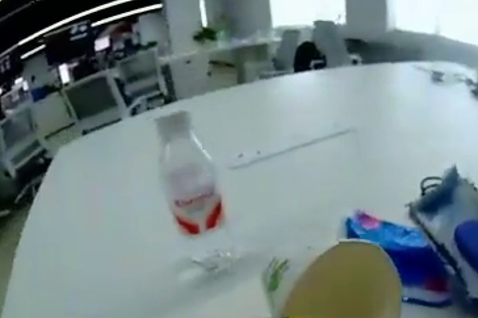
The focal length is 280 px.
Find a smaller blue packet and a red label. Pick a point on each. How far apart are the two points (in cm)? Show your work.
Smaller blue packet: pixel (402, 251), depth ~ 26.5 cm
Red label: pixel (200, 218), depth ~ 24.7 cm
Offset across the image ~ 20.4 cm
Depth offset = 26.5 - 24.7 = 1.8 cm
Total distance = sqrt(offset across the image**2 + depth offset**2) = sqrt(20.4**2 + 1.8**2) = 20.5 cm
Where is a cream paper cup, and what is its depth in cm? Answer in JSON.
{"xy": [343, 292], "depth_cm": 12.2}
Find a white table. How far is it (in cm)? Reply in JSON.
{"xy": [113, 271], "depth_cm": 30.6}
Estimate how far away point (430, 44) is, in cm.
200.9
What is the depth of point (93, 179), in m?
0.516
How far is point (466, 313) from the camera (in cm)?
21.5
